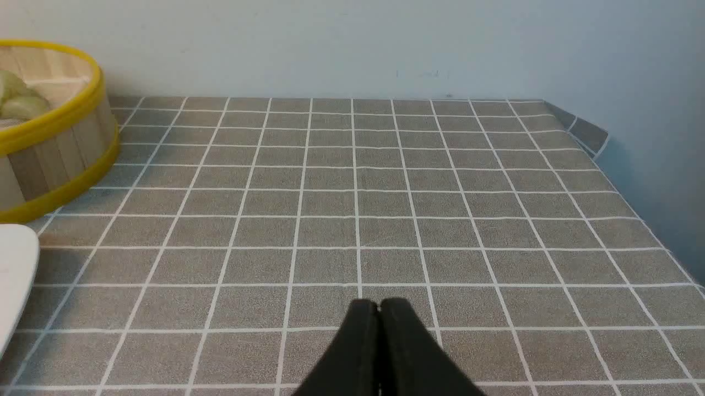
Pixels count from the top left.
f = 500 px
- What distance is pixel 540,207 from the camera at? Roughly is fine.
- Around 426mm
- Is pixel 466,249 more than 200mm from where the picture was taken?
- Yes
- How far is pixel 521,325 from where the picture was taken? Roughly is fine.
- Around 320mm
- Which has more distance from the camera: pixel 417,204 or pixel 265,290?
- Pixel 417,204
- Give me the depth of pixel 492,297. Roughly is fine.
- Around 339mm
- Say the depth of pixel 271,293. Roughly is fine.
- Around 339mm
